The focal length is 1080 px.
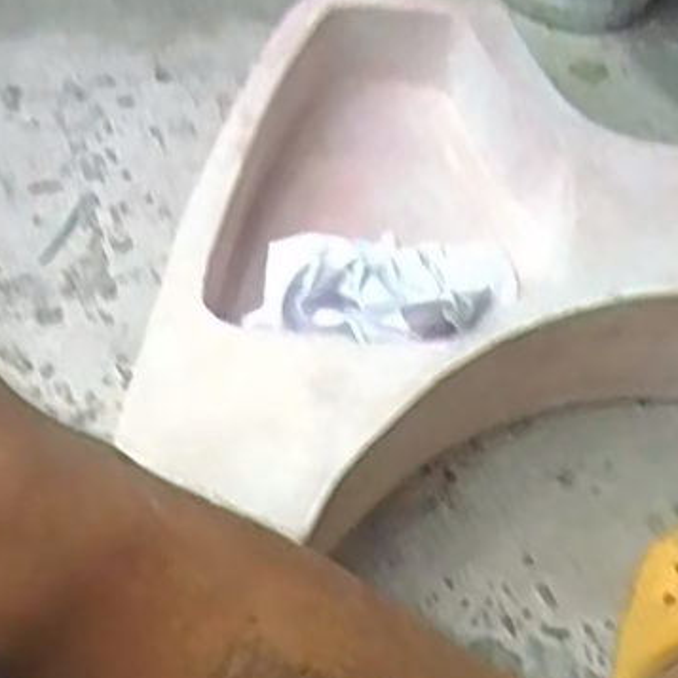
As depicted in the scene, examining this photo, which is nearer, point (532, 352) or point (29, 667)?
point (29, 667)

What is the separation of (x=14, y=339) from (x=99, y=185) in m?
0.17

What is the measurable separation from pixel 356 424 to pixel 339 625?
6.63 inches

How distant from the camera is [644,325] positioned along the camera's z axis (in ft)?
2.39

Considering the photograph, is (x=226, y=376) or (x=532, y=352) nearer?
(x=226, y=376)

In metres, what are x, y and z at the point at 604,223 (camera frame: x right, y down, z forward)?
(0.172, -0.075, 0.708)

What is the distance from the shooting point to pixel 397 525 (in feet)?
2.46

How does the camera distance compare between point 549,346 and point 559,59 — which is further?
point 559,59

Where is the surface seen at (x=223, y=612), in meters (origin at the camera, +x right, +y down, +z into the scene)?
(-0.045, 0.107, 0.421)

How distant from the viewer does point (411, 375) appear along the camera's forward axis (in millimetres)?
637

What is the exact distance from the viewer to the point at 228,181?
2.319 feet

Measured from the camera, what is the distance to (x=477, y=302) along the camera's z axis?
0.68 metres

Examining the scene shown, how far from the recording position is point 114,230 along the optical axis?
85.8 centimetres

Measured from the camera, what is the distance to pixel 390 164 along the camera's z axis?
0.90 m

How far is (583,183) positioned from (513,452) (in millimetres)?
198

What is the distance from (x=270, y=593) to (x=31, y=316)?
42.4cm

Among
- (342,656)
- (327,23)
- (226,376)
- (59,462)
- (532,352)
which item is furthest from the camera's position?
(327,23)

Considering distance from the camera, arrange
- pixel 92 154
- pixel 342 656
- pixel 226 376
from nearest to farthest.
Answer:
1. pixel 342 656
2. pixel 226 376
3. pixel 92 154

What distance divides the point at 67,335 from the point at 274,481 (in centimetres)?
26.4

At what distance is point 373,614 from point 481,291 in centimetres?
26.9

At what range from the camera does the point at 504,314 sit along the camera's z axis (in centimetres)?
67.6

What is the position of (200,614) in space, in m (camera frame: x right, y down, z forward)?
(-0.053, 0.105, 0.412)

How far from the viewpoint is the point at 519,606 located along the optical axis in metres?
0.71
